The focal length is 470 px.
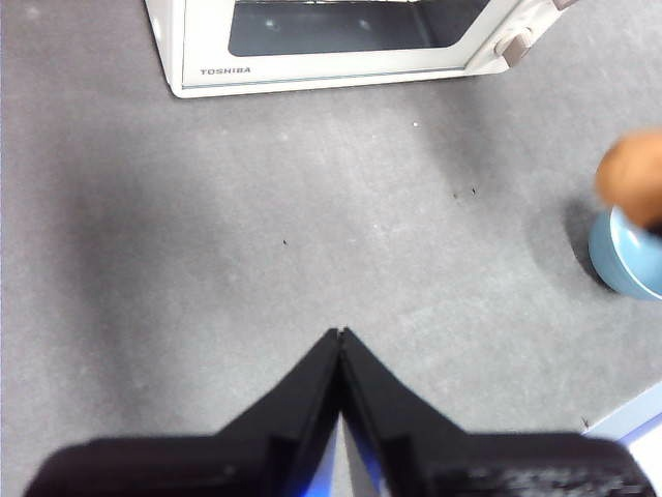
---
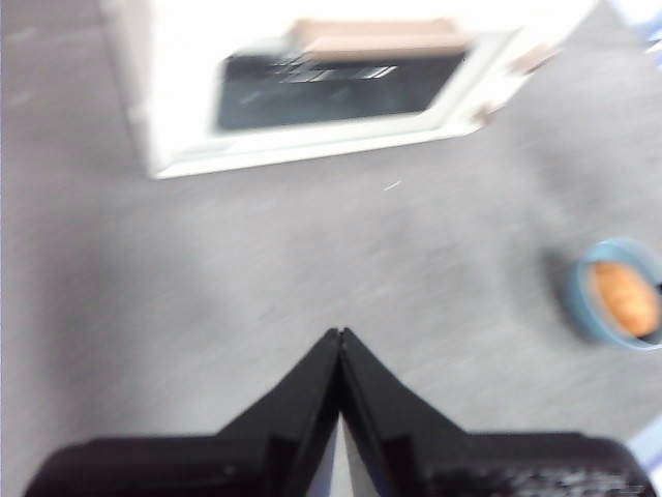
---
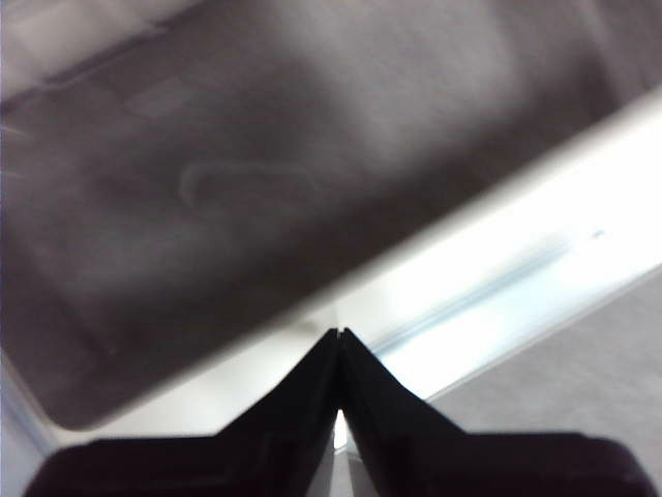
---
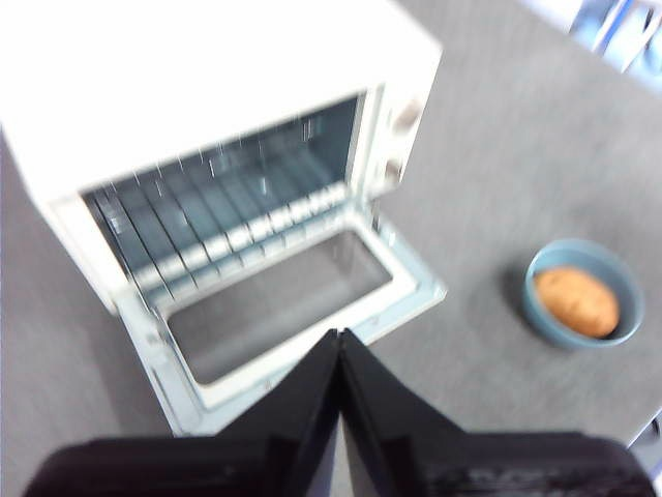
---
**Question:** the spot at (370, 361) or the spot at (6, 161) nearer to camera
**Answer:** spot at (370, 361)

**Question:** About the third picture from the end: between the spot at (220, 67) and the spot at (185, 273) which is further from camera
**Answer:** spot at (185, 273)

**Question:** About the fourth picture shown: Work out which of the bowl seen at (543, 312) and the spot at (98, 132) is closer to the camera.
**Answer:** spot at (98, 132)

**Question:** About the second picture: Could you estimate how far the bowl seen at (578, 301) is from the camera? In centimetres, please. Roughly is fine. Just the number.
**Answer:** 49

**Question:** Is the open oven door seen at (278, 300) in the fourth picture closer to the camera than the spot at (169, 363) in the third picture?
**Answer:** No.

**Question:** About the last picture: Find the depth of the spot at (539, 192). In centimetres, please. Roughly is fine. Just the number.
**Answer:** 64

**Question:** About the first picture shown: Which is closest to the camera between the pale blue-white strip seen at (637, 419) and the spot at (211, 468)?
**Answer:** spot at (211, 468)

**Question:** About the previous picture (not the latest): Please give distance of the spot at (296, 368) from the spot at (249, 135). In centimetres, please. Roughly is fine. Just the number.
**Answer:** 9

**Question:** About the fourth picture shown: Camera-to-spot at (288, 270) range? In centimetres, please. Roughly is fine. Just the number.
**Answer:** 54

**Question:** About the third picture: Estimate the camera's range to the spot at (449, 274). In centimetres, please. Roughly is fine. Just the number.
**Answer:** 18

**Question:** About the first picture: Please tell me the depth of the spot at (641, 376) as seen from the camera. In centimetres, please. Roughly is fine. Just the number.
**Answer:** 49

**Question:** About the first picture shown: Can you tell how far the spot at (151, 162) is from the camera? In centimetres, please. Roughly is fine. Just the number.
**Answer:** 40

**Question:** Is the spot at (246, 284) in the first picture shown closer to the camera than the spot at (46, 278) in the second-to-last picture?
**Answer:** No.

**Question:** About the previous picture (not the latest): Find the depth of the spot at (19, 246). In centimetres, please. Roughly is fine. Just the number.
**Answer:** 16

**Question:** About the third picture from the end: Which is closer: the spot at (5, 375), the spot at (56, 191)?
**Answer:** spot at (5, 375)

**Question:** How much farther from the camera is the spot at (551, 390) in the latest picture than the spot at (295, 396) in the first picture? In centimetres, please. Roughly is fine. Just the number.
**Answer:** 40

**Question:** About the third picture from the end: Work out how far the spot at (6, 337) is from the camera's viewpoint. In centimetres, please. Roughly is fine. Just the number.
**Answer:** 34

